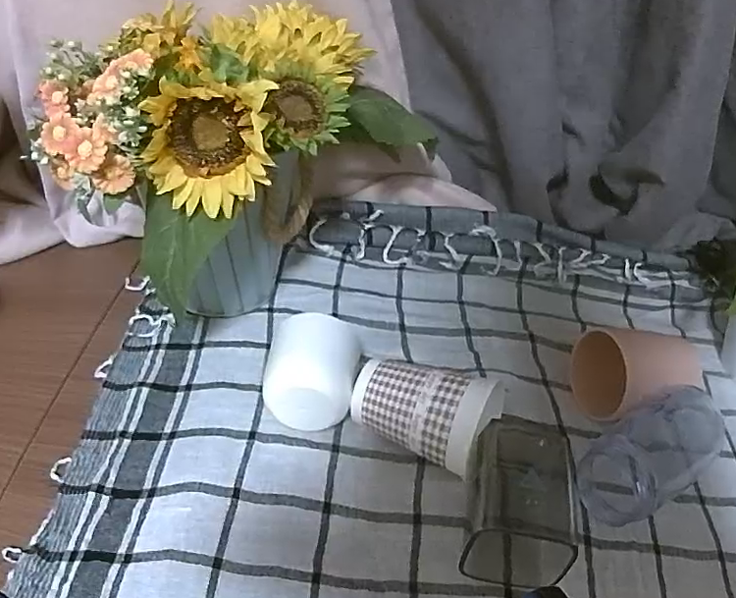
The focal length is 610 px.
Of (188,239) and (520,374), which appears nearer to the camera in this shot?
(188,239)

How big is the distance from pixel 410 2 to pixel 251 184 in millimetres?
323

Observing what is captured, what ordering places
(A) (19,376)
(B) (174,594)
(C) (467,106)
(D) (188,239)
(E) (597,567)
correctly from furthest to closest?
(C) (467,106) → (A) (19,376) → (D) (188,239) → (E) (597,567) → (B) (174,594)

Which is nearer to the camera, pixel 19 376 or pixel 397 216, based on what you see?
pixel 19 376

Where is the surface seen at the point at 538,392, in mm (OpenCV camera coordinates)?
(142, 72, 482)

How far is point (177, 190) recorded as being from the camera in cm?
38.5

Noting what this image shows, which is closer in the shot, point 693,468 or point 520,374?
point 693,468

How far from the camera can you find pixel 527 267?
62.6 centimetres

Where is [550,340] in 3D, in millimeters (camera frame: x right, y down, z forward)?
(169, 33, 541)

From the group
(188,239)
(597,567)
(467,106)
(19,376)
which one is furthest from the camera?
(467,106)

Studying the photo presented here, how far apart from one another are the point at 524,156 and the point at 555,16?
15.1 centimetres

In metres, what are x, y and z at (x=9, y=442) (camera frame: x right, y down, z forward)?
(-0.274, 0.102, 0.394)

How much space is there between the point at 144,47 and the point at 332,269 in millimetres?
298

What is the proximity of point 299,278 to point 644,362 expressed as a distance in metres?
0.330

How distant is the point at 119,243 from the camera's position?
653 millimetres

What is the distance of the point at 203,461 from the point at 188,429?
0.112ft

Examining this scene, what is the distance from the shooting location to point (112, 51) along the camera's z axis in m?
0.378

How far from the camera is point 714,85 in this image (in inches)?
18.74

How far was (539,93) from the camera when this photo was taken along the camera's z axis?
535 millimetres

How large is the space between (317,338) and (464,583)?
0.191m

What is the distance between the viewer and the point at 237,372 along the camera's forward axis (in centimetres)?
47.0

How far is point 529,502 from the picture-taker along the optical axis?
0.322m

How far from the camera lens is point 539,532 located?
306mm
